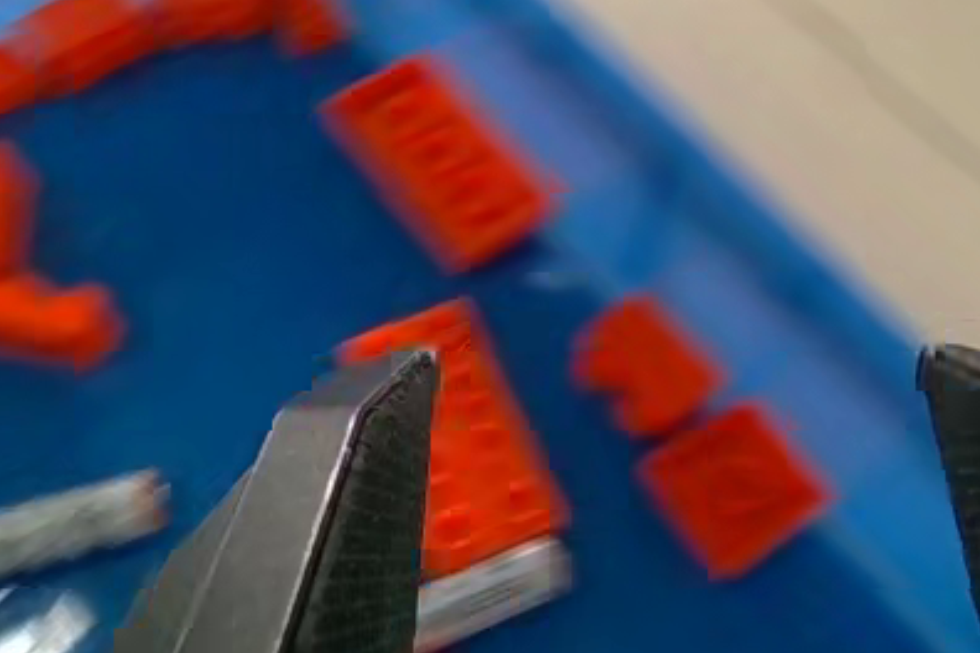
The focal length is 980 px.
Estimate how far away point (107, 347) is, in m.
0.226
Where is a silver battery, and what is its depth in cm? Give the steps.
Pixel: (45, 533)
Edges: (32, 499), (50, 564)
Span in the image = √((50 − 32)² + (564 − 499)²) = 67 px
True span ≈ 1.4 cm
Distance = focal length × true span ÷ span in the image = 980 × 1.4 ÷ 67 = 20.5 cm
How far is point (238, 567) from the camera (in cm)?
6.5
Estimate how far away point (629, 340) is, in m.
0.220
